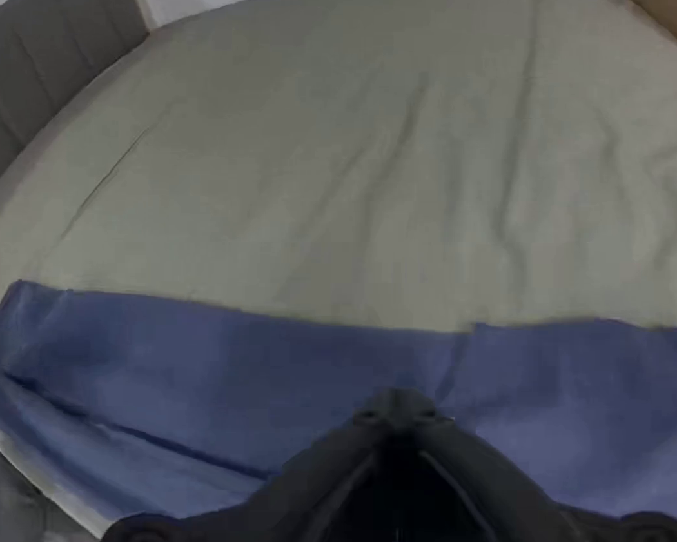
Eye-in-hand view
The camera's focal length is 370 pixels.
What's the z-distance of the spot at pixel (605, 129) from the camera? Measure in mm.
about 292 millimetres
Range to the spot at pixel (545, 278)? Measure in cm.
about 23 centimetres
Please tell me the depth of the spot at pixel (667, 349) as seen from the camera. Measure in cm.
about 17 centimetres
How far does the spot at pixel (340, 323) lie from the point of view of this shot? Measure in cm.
about 24 centimetres
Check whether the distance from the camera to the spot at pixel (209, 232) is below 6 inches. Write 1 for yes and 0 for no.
0
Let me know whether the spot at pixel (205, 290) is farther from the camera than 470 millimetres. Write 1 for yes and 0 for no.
0
